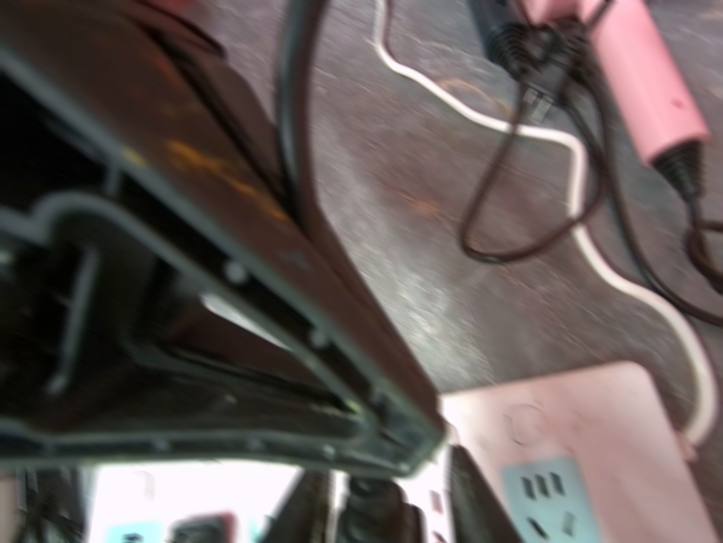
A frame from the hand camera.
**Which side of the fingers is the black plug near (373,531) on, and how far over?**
It comes to 0.4 cm to the left.

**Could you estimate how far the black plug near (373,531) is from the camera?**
Roughly 7.5 cm from the viewpoint.

